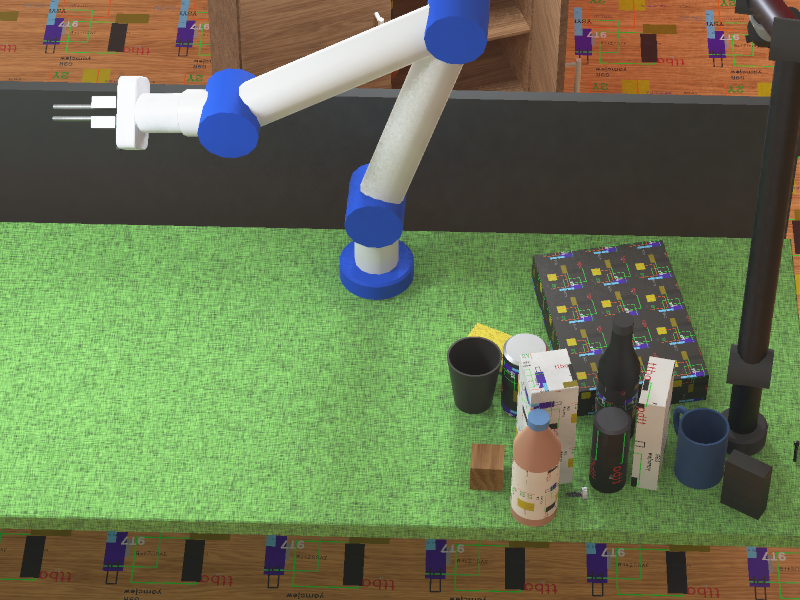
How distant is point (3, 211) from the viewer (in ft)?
14.173

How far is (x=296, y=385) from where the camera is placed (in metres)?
3.942

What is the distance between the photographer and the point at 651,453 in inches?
147.44

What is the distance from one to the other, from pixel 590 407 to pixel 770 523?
1.051ft

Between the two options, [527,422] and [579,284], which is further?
[579,284]

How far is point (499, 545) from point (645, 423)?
1.054 meters

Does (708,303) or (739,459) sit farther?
(708,303)

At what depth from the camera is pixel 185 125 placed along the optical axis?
3.807 meters

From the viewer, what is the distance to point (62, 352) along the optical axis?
13.086ft

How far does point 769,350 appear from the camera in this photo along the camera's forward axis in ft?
12.281

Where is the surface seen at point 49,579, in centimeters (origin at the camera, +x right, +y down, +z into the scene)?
(-61.5, 49.0, 465.7)

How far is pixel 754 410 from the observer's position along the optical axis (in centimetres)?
379.6

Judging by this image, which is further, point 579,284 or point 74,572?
point 74,572

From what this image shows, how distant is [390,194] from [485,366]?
0.291 metres

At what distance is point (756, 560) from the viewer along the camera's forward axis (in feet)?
15.377

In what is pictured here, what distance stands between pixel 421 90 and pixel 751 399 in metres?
0.643

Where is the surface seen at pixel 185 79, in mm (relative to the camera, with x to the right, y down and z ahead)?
(-452, -464, 5589)
